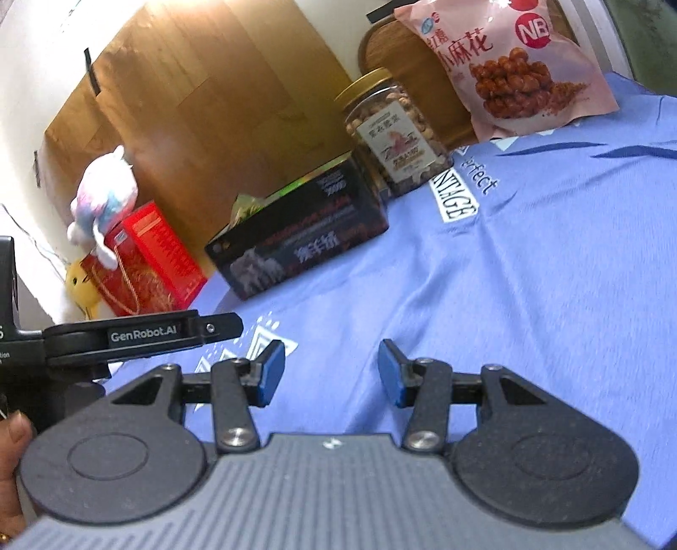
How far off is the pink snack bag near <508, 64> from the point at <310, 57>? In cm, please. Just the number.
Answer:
28.1
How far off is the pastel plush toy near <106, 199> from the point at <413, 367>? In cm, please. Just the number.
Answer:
55.3
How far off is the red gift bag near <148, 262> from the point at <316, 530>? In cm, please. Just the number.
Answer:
54.7
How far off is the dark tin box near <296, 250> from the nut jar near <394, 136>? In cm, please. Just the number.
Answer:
18.4
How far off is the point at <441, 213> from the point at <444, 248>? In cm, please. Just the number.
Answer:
6.1
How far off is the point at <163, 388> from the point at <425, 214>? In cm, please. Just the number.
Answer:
26.3
